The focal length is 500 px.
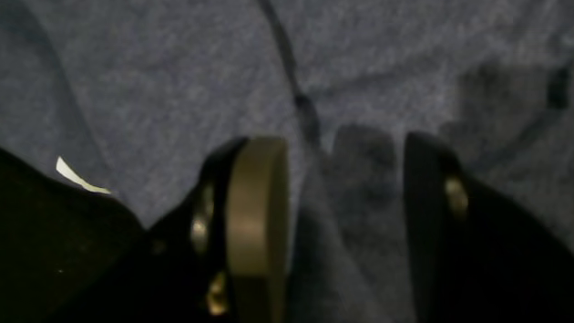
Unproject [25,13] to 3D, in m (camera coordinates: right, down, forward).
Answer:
(-0.104, -0.059, 0.215)

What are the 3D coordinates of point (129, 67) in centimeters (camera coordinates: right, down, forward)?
(-5.3, -3.2, 17.9)

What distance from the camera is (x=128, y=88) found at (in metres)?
0.18

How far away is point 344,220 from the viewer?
173mm

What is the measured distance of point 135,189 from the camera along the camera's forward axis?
17.4cm

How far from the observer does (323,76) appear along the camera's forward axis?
180 mm

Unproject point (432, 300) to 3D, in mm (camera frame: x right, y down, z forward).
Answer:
(26, 25, 85)

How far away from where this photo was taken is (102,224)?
7.90 inches

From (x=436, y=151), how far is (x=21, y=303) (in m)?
0.18

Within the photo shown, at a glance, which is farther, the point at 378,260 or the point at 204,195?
the point at 378,260

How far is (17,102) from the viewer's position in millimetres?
209

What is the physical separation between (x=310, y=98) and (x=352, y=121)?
17 mm

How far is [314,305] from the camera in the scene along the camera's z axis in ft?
0.54

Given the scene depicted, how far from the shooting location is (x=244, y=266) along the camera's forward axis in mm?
82

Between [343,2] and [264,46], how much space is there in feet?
0.11

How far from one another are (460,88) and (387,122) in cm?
2.8

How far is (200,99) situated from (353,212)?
6.4cm

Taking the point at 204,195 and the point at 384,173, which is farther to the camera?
the point at 384,173

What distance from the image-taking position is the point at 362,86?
0.18 m

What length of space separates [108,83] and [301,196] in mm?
76

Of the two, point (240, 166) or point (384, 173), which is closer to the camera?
point (240, 166)
